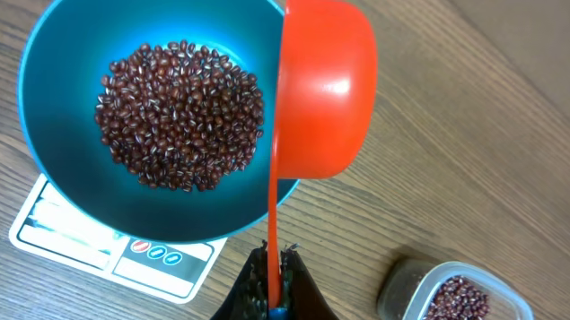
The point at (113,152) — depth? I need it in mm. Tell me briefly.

The point at (113,152) appears at a camera distance of 202 mm.

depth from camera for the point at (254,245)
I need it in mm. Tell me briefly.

Relative to the camera, the point at (254,245) sits at a depth of 291 mm.

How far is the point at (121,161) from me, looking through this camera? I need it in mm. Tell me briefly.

The point at (121,161) is at a depth of 206 mm.

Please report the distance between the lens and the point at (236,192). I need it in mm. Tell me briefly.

Looking through the camera, the point at (236,192) is about 225 mm away.

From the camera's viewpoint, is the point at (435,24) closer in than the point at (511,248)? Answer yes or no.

Yes.

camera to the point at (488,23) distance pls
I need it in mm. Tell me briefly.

The point at (488,23) appears at a camera distance of 369 mm.

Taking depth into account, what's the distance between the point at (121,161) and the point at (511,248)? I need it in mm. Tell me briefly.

distance from the point at (121,161) to the point at (511,248) is roughly 485 mm

